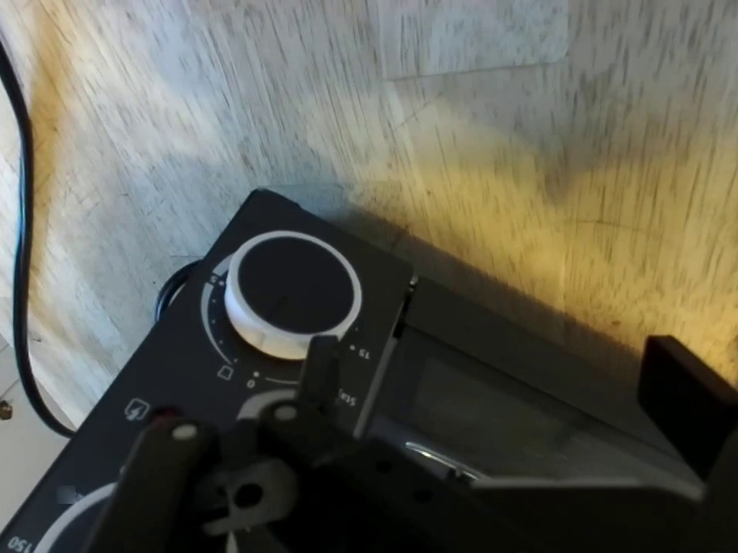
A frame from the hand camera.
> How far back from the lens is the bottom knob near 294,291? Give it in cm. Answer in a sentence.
The range from the camera to the bottom knob near 294,291 is 18.2 centimeters.
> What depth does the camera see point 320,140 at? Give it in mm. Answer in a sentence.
From where the picture was taken, point 320,140 is about 235 millimeters away.
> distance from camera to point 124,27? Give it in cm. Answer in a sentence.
The camera is separated from point 124,27 by 22.7 centimeters.
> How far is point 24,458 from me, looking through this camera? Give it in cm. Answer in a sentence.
Point 24,458 lies at roughly 140.5 centimeters from the camera.
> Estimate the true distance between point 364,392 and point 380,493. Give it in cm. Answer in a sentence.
As the crow flies, point 364,392 to point 380,493 is 10.5 centimeters.
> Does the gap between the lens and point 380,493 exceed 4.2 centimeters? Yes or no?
yes
